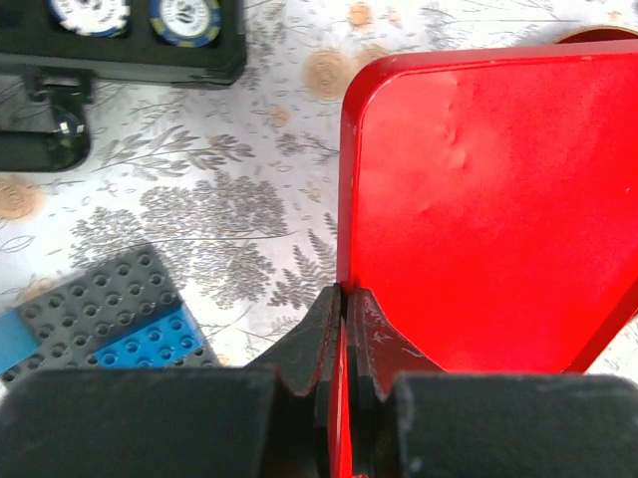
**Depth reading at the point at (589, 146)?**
5.9 in.

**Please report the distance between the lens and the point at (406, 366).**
3.1 in.

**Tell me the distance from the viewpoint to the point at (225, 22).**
10.7 in.

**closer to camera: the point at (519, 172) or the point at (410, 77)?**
The point at (410, 77).

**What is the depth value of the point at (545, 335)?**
8.9 in.

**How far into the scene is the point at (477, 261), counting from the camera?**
6.6 in.

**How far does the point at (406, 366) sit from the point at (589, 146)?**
4.9 in.

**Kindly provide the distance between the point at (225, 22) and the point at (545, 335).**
10.5 in.

